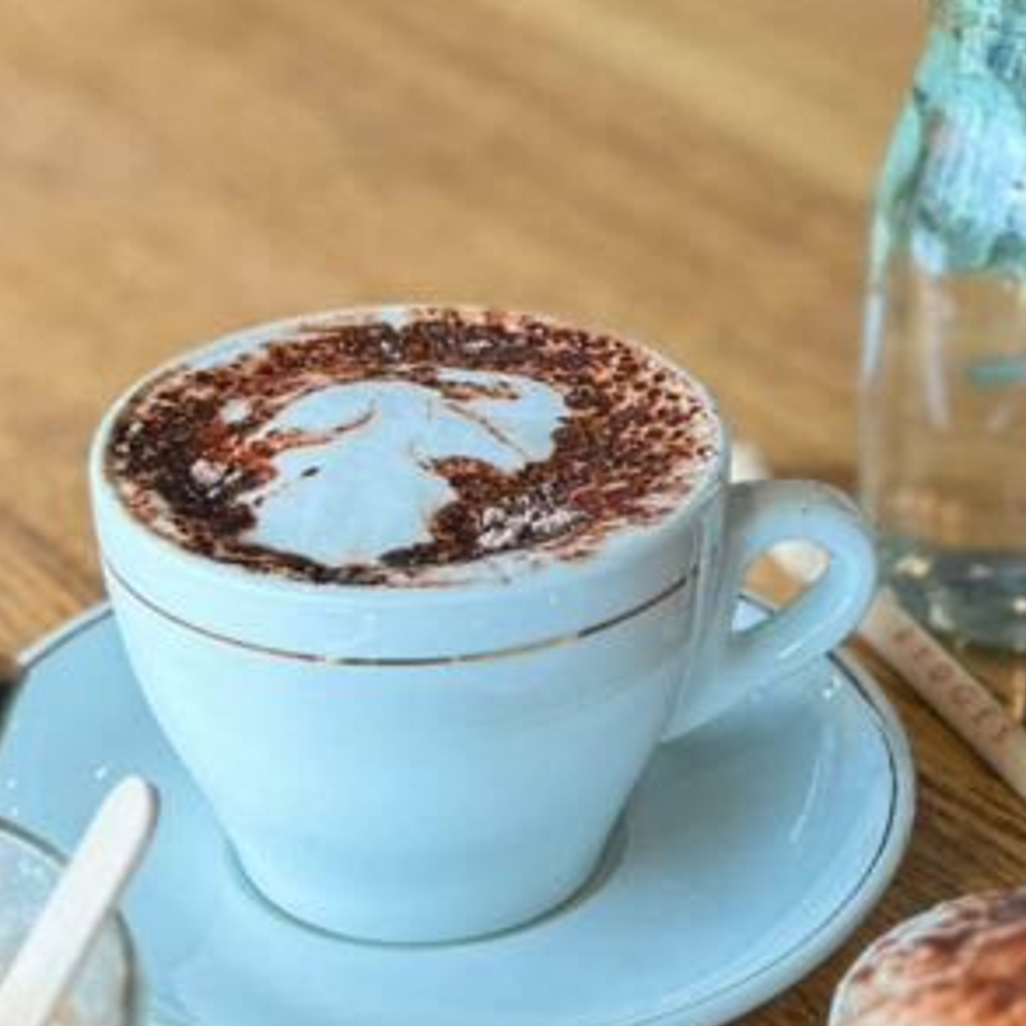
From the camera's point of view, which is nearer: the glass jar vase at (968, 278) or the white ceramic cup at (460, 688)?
the white ceramic cup
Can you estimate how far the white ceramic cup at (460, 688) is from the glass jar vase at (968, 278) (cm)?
around 14.7 centimetres
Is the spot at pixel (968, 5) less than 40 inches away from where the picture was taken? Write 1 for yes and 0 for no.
1
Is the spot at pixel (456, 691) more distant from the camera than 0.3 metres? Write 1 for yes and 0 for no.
1
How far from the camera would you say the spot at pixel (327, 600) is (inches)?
around 27.2 inches
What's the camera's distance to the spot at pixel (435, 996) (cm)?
around 72.4 centimetres
